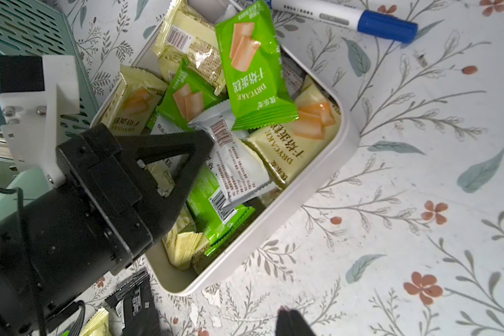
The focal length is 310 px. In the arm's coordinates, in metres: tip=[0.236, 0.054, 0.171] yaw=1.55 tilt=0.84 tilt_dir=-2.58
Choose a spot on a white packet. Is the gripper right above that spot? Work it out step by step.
White packet: at (231, 166)
Where the gripper would land: (334, 264)
Gap right in the picture: about -0.058 m
Gap up in the picture: about 0.066 m
Picture right, in the arm's axes = (cos(yaw), sin(yaw)) = (cos(1.55), sin(1.55)) = (0.021, 1.000)
Picture up, in the arm's axes = (-sin(yaw), cos(yaw)) = (-1.000, 0.021)
Move = gap right * picture right + gap up * picture up = -0.058 * (0.021, 1.000) + 0.066 * (-1.000, 0.021) = (-0.067, -0.057) m
New position = tip + move = (0.236, 0.054) + (-0.067, -0.057) = (0.169, -0.003) m
Distance to move = sqrt((-0.067)^2 + (-0.057)^2) = 0.088 m
Lined up (within 0.02 m)? 0.088 >= 0.02, so no
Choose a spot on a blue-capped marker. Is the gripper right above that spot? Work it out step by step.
Blue-capped marker: at (332, 13)
Where the gripper would land: (334, 264)
Gap right in the picture: about 0.014 m
Gap up in the picture: about 0.179 m
Picture right, in the arm's axes = (cos(yaw), sin(yaw)) = (cos(1.55), sin(1.55)) = (0.021, 1.000)
Picture up, in the arm's axes = (-sin(yaw), cos(yaw)) = (-1.000, 0.021)
Move = gap right * picture right + gap up * picture up = 0.014 * (0.021, 1.000) + 0.179 * (-1.000, 0.021) = (-0.179, 0.018) m
New position = tip + move = (0.236, 0.054) + (-0.179, 0.018) = (0.057, 0.072) m
Distance to move = sqrt((-0.179)^2 + 0.018^2) = 0.180 m
Lined up (within 0.02 m)? 0.180 >= 0.02, so no
